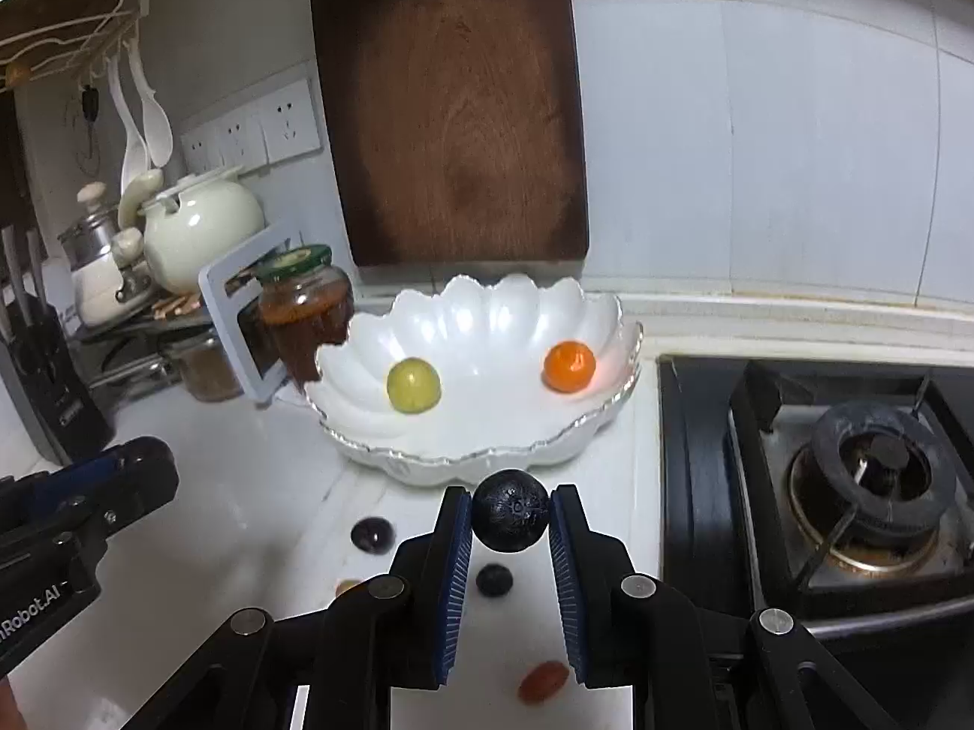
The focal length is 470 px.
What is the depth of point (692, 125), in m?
0.366
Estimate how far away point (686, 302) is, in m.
0.457
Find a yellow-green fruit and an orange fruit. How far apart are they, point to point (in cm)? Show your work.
Yellow-green fruit: at (413, 386), depth ≈ 38.9 cm
Orange fruit: at (568, 367), depth ≈ 38.6 cm
Gap in the image plane ≈ 13.2 cm
Depth gap = 38.9 - 38.6 = 0.3 cm
Total distance = sqrt(gap in the image plane^2 + depth gap^2) = sqrt(13.2^2 + 0.3^2) = 13.2 cm
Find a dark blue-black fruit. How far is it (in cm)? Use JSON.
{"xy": [510, 509], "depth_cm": 11.2}
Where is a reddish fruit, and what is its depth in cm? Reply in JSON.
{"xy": [542, 682], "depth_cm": 19.6}
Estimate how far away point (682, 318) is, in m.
0.466
